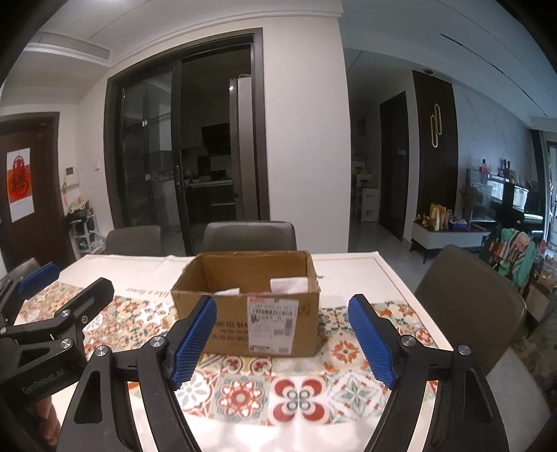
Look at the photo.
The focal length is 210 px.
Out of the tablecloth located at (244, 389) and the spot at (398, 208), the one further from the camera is the spot at (398, 208).
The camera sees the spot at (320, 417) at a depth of 22.7 centimeters.
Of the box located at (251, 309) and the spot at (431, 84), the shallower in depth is the box located at (251, 309).
